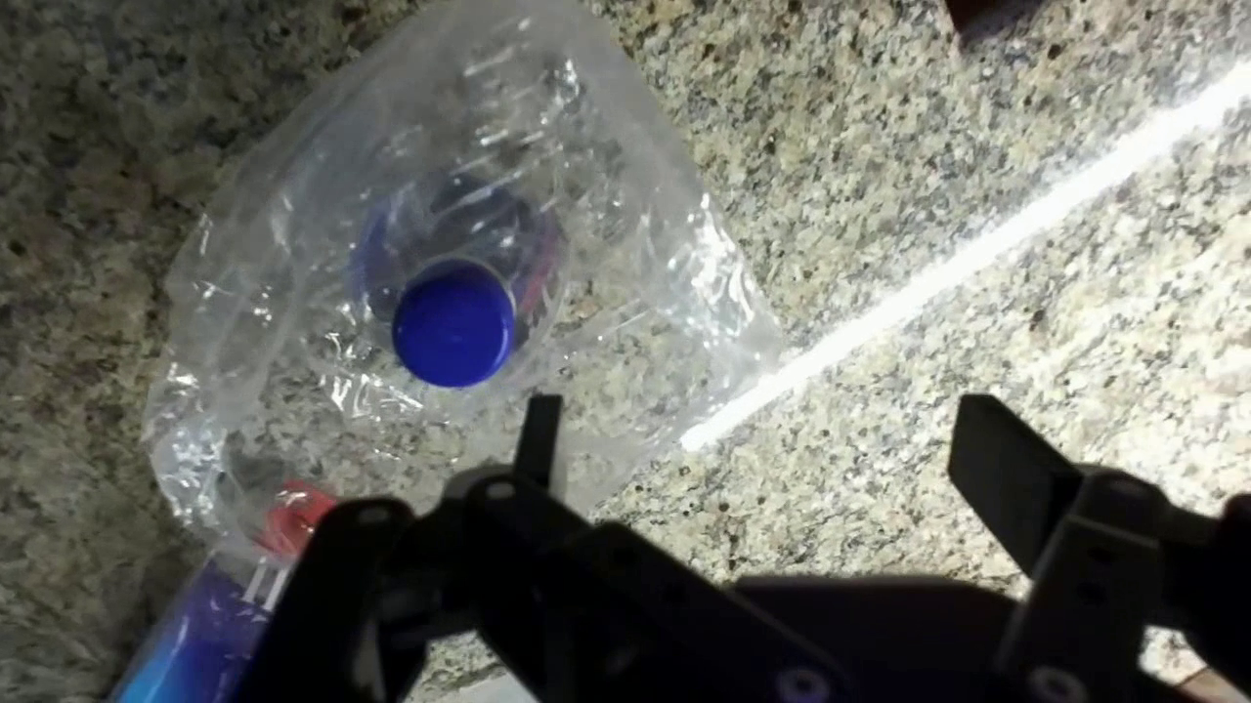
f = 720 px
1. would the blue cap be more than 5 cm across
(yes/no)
no
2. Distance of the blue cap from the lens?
18.0 cm
